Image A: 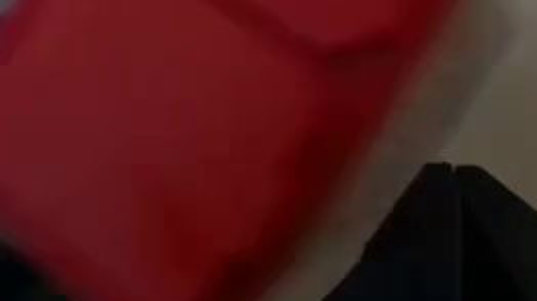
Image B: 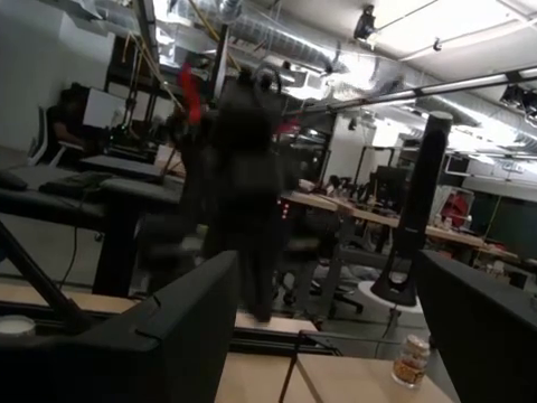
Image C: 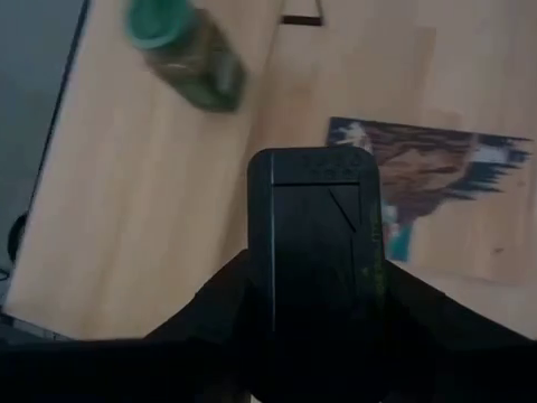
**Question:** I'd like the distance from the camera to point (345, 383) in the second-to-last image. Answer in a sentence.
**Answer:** The distance from the camera to point (345, 383) in the second-to-last image is 453 mm.

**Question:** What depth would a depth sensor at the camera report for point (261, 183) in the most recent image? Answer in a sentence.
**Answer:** The distance from the camera to point (261, 183) in the most recent image comes out to 78 mm.

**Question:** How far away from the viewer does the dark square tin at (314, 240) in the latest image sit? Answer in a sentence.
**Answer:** The distance between the lens and the dark square tin at (314, 240) in the latest image is 75 mm.

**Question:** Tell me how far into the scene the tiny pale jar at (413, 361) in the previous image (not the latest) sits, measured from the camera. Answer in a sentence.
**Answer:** The distance from the camera to the tiny pale jar at (413, 361) in the previous image (not the latest) comes out to 477 mm.

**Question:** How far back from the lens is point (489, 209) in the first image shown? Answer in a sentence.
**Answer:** The z-distance from the camera to point (489, 209) in the first image shown is 84 mm.

